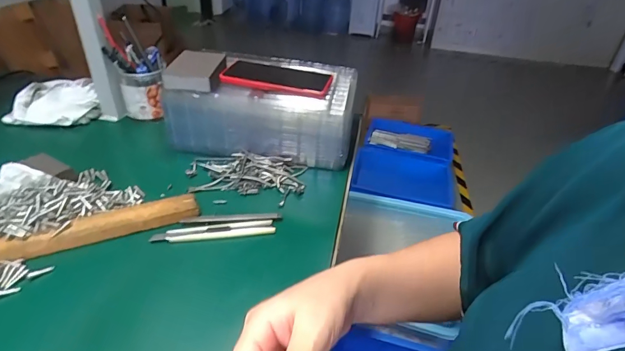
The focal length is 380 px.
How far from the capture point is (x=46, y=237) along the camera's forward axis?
41.9 centimetres

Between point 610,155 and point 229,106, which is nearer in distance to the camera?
point 610,155

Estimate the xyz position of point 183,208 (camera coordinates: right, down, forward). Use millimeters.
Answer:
(-158, 41, 468)

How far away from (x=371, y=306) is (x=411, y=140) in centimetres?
156.6

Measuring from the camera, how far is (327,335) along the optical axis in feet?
0.819

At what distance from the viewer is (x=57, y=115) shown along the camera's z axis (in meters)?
0.627

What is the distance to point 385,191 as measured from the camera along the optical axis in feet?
4.852

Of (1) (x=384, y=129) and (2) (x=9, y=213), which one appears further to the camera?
(1) (x=384, y=129)

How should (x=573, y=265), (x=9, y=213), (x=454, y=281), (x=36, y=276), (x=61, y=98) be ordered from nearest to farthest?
(x=573, y=265)
(x=454, y=281)
(x=36, y=276)
(x=9, y=213)
(x=61, y=98)

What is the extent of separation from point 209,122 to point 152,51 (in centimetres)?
21.0

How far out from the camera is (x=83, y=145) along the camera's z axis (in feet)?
2.198

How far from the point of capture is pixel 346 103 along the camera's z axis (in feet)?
1.863

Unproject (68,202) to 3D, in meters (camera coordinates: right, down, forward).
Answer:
(-0.287, 0.032, 0.447)

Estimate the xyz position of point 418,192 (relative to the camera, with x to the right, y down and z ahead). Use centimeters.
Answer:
(43.3, 7.1, 156.0)

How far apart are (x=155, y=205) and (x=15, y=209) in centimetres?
15.1

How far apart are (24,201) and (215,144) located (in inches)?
9.62

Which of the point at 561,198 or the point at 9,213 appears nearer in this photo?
the point at 561,198

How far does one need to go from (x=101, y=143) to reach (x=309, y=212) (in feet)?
1.347

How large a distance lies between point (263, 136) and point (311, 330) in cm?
35.8

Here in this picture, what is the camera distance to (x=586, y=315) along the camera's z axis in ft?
0.557

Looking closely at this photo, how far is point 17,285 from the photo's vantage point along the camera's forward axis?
38.2cm

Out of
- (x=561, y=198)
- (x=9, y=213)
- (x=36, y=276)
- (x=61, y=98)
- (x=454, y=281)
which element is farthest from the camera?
(x=61, y=98)

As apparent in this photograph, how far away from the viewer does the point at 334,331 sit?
0.834 feet
